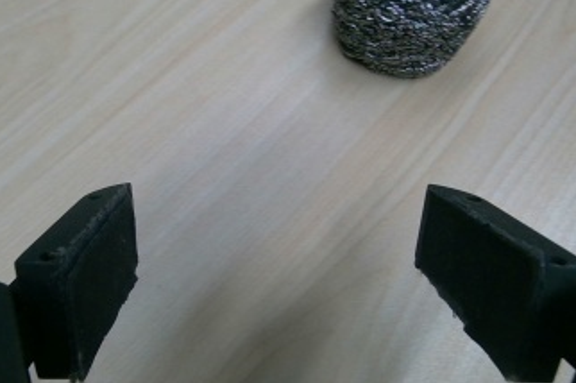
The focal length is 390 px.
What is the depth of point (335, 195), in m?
0.148
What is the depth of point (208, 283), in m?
0.138
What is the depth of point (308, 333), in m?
0.130
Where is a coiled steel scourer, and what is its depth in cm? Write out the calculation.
Pixel: (408, 9)
Opposite edges: (335, 23), (476, 23)
Span in the image = 476 - 335 = 141 px
Physical span ≈ 5.2 cm
Depth = focal length * physical span / span in the image = 390 * 5.2 / 141 = 14.4 cm
